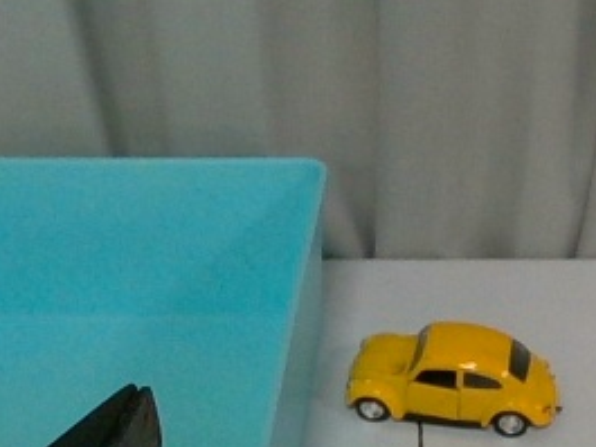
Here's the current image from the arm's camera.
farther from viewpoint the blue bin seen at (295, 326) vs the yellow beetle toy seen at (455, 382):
the yellow beetle toy
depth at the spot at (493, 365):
42.5cm
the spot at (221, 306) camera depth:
52.3cm
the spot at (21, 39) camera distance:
49.2cm
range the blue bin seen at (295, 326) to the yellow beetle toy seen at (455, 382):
10.4cm
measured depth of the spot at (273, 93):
50.3cm
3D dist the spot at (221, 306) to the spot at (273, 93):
12.5cm
